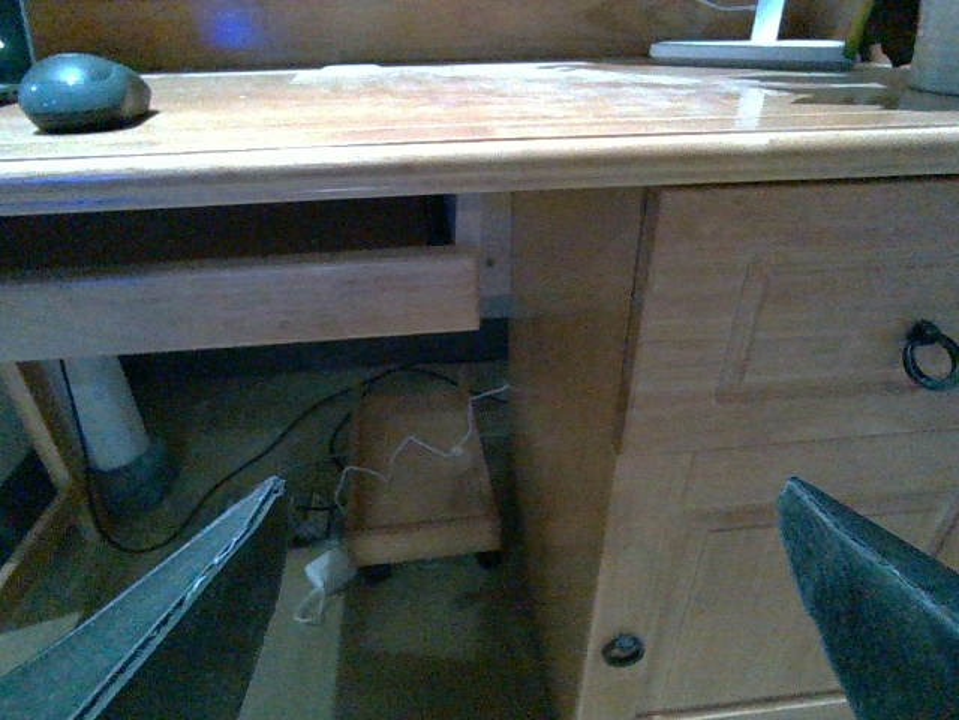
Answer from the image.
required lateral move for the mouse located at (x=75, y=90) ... left
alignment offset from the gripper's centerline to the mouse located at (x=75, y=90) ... 24.7 cm left, then 3.6 cm up
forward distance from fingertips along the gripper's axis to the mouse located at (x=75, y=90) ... 30.6 cm
